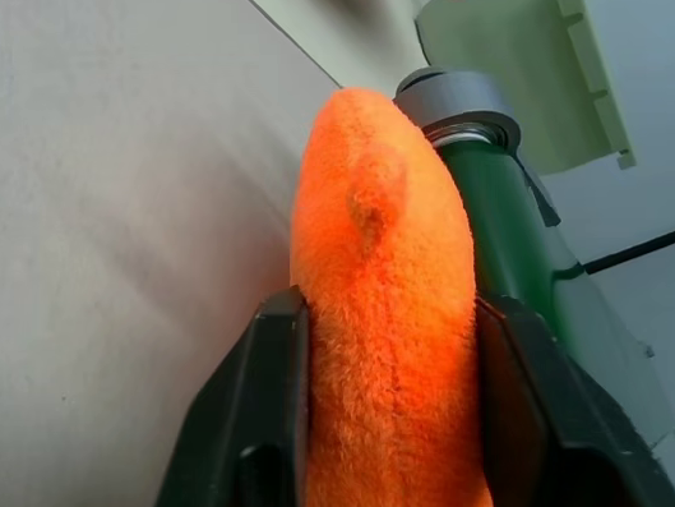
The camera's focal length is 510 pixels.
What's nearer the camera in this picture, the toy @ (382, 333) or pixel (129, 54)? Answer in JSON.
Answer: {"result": "toy @ (382, 333)"}
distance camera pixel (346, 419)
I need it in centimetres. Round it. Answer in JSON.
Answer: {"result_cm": 8}
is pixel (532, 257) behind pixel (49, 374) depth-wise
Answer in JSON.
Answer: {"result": true}
